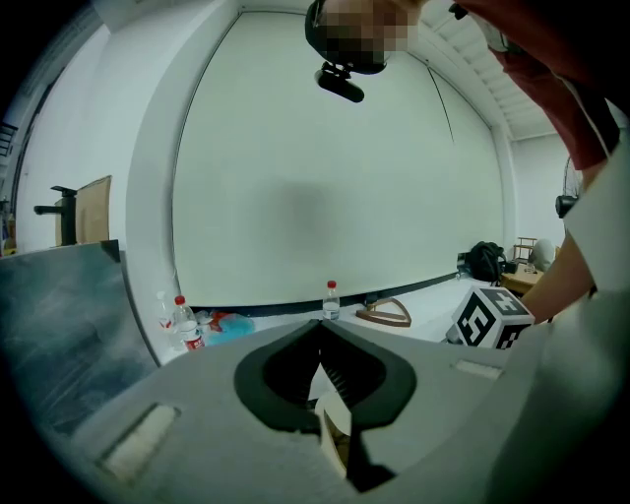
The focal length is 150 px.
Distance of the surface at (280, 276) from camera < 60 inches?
yes
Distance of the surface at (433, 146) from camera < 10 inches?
no
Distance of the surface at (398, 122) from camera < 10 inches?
no
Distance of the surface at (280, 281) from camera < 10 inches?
no
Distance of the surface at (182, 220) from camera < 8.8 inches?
no
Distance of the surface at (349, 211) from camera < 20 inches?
no
